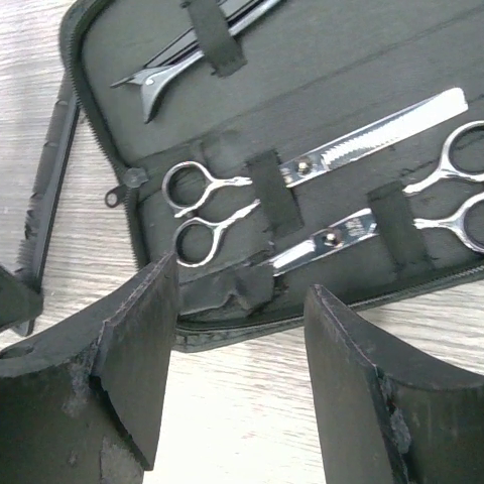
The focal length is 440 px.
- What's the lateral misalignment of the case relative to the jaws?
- Right: 4.5 cm.
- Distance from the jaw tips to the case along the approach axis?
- About 11.4 cm.
